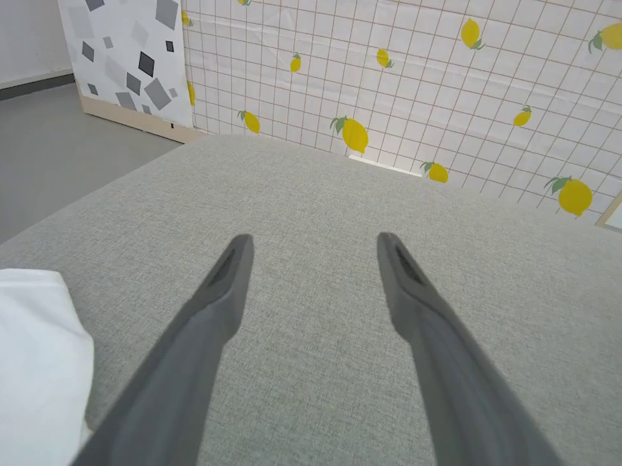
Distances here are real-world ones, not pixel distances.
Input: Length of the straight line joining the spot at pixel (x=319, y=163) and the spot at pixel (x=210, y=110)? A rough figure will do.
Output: 80 centimetres
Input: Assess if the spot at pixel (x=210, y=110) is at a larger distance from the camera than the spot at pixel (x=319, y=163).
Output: yes
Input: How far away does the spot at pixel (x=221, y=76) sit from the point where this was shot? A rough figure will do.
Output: 97 centimetres
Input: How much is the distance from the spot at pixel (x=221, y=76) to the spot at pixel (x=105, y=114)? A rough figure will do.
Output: 61 centimetres
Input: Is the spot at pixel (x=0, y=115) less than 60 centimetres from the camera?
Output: no
